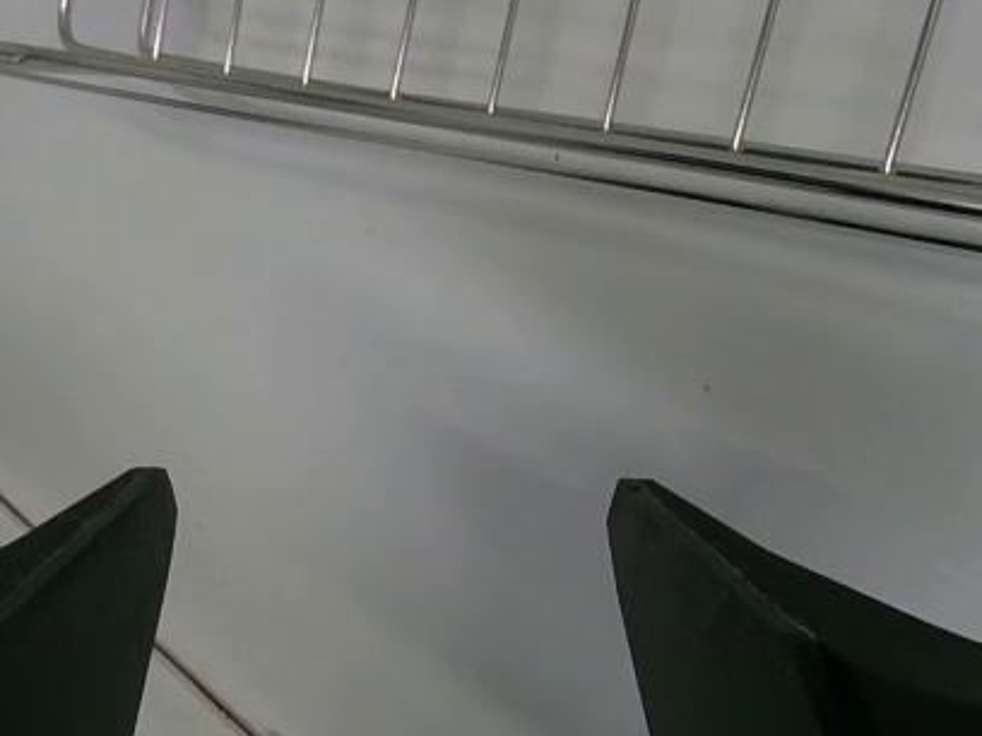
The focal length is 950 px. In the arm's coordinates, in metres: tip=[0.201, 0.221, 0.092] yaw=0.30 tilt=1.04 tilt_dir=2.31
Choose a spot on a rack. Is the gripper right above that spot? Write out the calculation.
Rack: at (328, 54)
Going straight down, the gripper lands at: (633, 463)
Gap right in the picture ~ -0.092 m
Gap up in the picture ~ 0.119 m
Picture right, in the arm's axes = (cos(yaw), sin(yaw)) = (cos(0.30), sin(0.30)) = (0.955, 0.296)
Picture up, in the arm's axes = (-sin(yaw), cos(yaw)) = (-0.296, 0.955)
Move = gap right * picture right + gap up * picture up = -0.092 * (0.955, 0.296) + 0.119 * (-0.296, 0.955) = (-0.123, 0.086) m
Target = tip + move = (0.201, 0.221) + (-0.123, 0.086) = (0.078, 0.307) m
Length of the move = sqrt((-0.123)**2 + 0.086**2) = 0.150 m
Lined up (within 0.02 m)? 0.150 >= 0.02, so no
